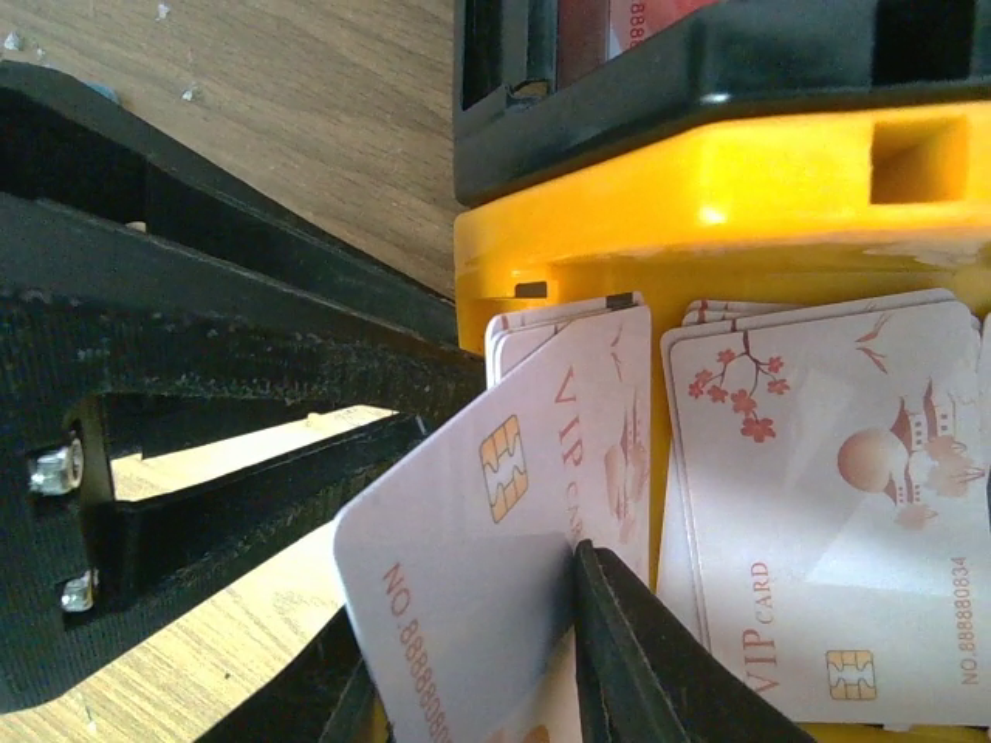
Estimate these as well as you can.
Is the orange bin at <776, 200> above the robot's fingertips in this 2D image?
Yes.
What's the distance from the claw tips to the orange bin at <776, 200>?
69 mm.
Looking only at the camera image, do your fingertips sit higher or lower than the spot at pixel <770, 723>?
Higher.
